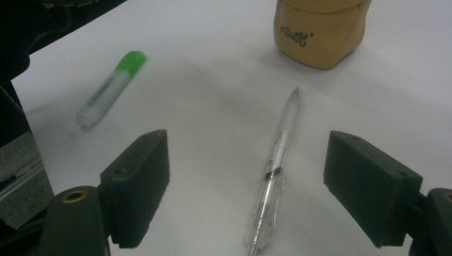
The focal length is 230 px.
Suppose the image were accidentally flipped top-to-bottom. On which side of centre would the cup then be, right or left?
right

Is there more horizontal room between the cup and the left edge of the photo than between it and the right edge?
yes

